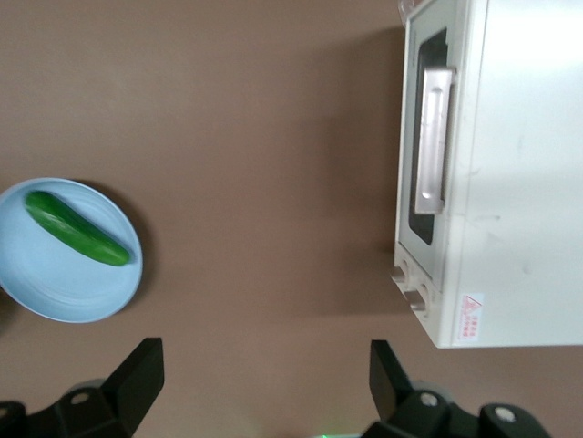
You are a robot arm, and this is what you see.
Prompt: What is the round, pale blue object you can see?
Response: It is a plate.

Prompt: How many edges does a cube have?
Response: A cube has 12 edges.

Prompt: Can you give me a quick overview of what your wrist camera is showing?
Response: I'm looking down at a brown surface with a light blue plate on the left holding a long green vegetable. On the right is a white, boxy appliance with a handled door, knobs and a warning label. Two dark gripper fingers show along the bottom edge.

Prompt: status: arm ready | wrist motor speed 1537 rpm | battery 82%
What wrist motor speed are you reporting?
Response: 1537 rpm

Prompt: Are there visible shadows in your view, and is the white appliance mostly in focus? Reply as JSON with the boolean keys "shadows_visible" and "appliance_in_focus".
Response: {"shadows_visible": true, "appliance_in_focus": true}

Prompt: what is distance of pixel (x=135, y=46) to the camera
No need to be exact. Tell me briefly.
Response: 47 centimetres or so.

